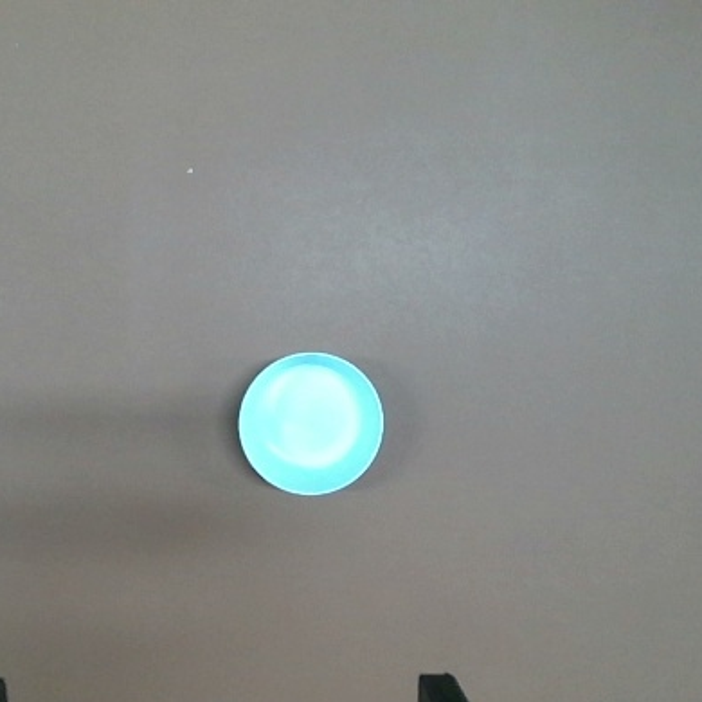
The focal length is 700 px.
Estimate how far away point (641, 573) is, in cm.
63.9
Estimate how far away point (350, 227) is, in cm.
59.7
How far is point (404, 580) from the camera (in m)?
0.65
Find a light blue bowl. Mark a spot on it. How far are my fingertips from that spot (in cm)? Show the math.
Where the fingertips would meet: pixel (214, 688), depth ≈ 16.4 cm
Light blue bowl: pixel (310, 409), depth ≈ 61.9 cm
Forward = object depth - fingertip depth = 61.9 - 16.4 = 45.5 cm
Right of the fingertips ≈ 5.5 cm
Down from the fingertips ≈ -8.2 cm
Straight-line distance = √(forward² + right² + down²) = √(45.5² + 5.5² + (-8.2)²) = 46.6 cm
